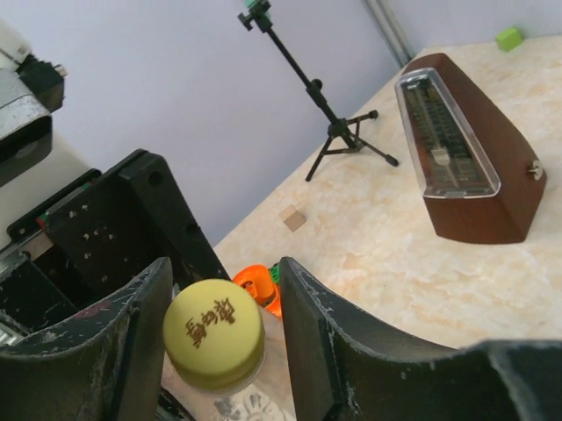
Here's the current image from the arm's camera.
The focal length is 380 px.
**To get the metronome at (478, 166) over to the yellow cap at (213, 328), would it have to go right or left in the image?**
Left.

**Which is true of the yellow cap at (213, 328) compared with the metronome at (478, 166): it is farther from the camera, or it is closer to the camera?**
Closer.

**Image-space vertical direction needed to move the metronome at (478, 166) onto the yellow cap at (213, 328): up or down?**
Down.

